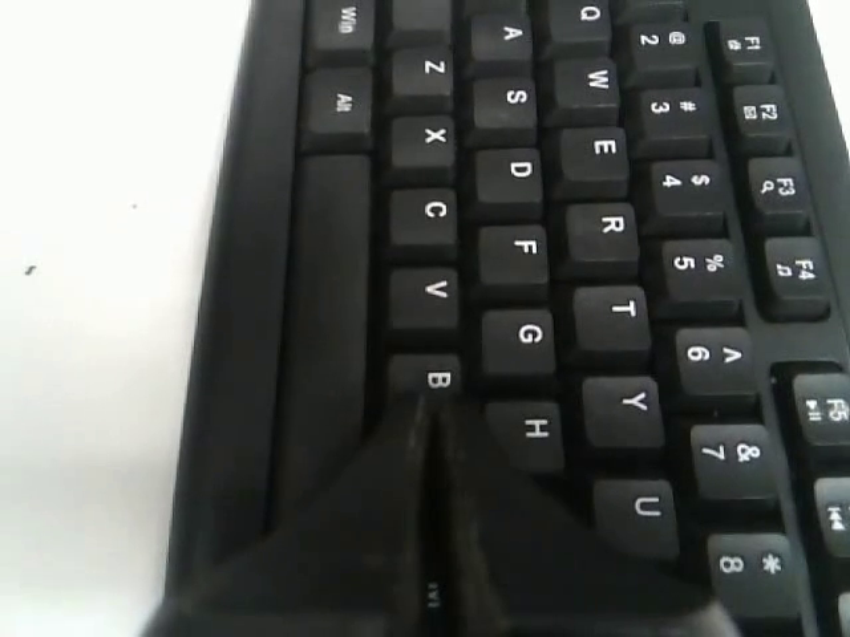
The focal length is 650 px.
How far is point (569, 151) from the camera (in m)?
0.146
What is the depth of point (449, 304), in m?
0.135
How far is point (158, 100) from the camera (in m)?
0.177
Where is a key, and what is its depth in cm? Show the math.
Position in the image: (338, 93)
Edge pixels: (303, 110), (371, 110)
Apparent size = 371 - 303 = 68 px
Real size ≈ 1.6 cm
Depth = focal length · real size / apparent size = 650 · 1.6 / 68 = 15.3 cm
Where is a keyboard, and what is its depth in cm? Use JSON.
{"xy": [562, 212], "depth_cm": 14.2}
